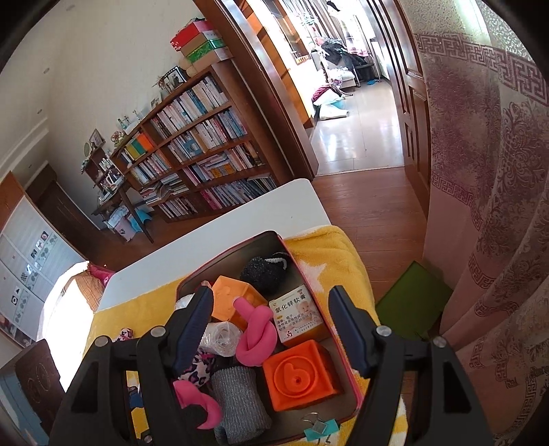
As seen in the photo, which lies farther from the camera: the surface at (365, 220) or the surface at (209, 236)?

surface at (365, 220)

Give me the depth of the black sock at (264, 272). Report lengths in millimeters. Roughly is fine. Number only.

254

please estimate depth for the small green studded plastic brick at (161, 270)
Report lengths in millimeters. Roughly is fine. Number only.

Not in this picture.

